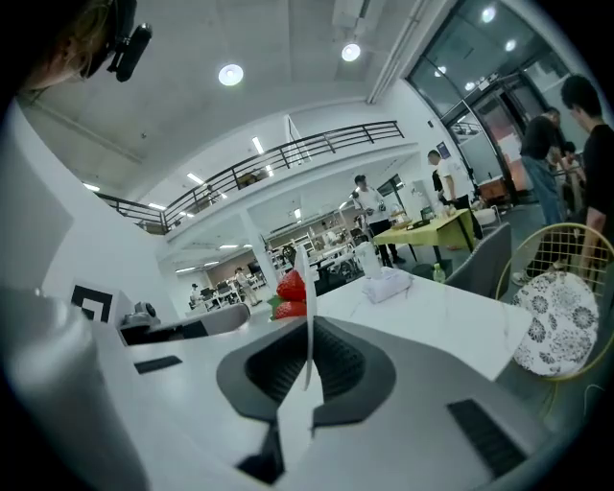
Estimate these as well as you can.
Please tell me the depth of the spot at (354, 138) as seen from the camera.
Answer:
3.51 m
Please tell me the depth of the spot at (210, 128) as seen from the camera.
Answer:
3.04 m
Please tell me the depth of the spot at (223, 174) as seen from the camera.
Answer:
3.31 m
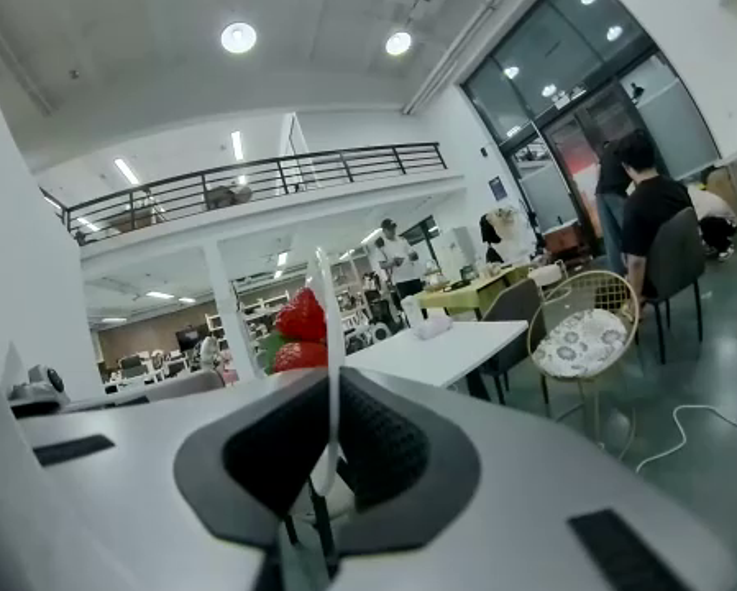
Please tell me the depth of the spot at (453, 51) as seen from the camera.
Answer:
3.40 m
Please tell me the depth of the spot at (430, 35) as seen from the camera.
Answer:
3.43 m
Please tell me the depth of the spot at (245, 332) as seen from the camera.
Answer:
3.35 m
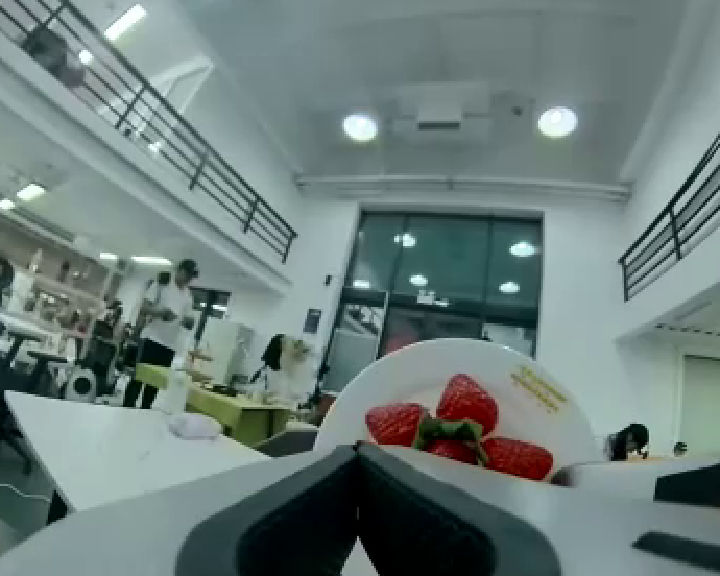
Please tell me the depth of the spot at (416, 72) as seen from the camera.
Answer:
4.29 m
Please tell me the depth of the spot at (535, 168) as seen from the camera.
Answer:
5.16 m
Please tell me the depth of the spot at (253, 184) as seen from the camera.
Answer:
5.29 m
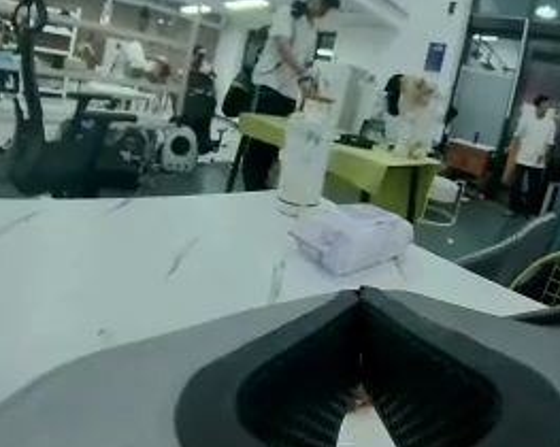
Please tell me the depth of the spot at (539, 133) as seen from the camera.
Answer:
3.28 m
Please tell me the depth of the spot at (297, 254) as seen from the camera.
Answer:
0.47 m
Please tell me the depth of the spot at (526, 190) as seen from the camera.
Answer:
3.61 m
